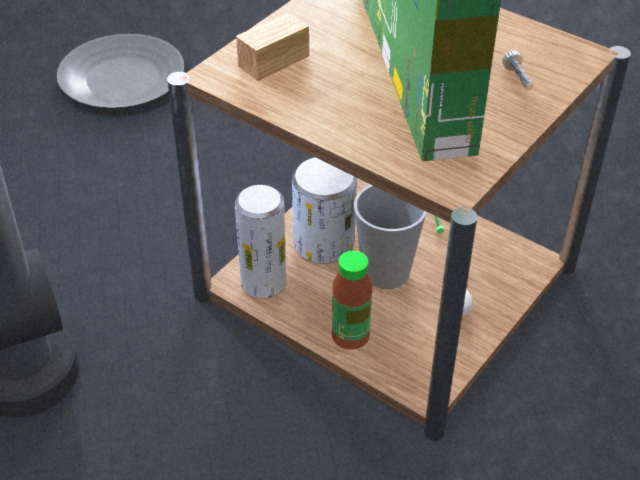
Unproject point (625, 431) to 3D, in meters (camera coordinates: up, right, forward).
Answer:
(-0.199, 0.318, 1.063)

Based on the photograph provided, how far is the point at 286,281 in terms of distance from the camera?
3.886 ft

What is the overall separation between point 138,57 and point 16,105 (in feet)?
0.643

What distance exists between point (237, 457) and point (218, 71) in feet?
1.274

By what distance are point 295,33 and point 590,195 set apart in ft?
1.281

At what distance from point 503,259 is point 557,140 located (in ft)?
0.877

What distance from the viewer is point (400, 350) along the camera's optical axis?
1.119 meters

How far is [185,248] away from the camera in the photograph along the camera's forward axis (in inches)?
49.29

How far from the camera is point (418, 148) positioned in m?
0.898

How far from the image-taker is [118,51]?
5.044 feet

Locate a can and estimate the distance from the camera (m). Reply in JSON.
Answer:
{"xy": [323, 211], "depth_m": 1.148}

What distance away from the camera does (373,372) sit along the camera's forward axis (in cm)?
109.7

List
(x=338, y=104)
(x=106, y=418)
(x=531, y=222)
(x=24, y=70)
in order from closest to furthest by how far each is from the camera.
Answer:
(x=338, y=104) → (x=106, y=418) → (x=531, y=222) → (x=24, y=70)

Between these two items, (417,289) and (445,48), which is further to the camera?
(417,289)

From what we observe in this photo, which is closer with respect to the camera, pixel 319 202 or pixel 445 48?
pixel 445 48

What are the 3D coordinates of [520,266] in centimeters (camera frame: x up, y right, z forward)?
(-3.1, 23.8, 121.0)

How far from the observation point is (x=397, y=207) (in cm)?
117.5

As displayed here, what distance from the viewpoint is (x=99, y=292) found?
1200 millimetres
